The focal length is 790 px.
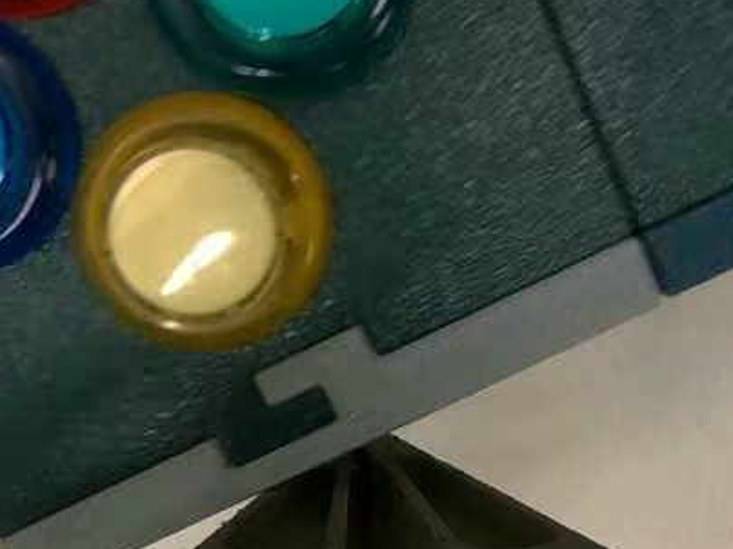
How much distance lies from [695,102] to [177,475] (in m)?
0.085

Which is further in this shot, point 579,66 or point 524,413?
point 524,413

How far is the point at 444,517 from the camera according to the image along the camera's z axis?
98 mm

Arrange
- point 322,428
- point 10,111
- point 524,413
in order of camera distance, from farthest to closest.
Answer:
point 524,413, point 322,428, point 10,111

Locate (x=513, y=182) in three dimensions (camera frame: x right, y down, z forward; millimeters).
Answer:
(19, -12, 105)

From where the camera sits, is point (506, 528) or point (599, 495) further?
point (599, 495)

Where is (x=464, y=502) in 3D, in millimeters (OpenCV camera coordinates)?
(13, 30, 102)

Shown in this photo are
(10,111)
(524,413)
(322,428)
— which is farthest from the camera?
(524,413)

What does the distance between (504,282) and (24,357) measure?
0.066 metres

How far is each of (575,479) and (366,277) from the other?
12.8cm

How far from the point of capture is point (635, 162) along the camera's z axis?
0.106 meters

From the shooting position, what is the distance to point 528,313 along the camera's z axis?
0.108 meters

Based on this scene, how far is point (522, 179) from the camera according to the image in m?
0.105

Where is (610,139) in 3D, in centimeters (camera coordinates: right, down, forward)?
(3.1, -1.7, 10.5)

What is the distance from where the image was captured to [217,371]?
10.6 cm

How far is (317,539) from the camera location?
3.58 inches

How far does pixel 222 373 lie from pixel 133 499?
2.3 cm

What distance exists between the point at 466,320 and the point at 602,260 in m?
0.020

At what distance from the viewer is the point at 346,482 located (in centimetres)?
11.1

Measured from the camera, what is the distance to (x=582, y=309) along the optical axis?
109 millimetres

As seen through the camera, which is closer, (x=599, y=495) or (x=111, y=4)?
(x=111, y=4)

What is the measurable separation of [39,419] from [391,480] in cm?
5.0

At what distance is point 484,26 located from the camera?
100mm
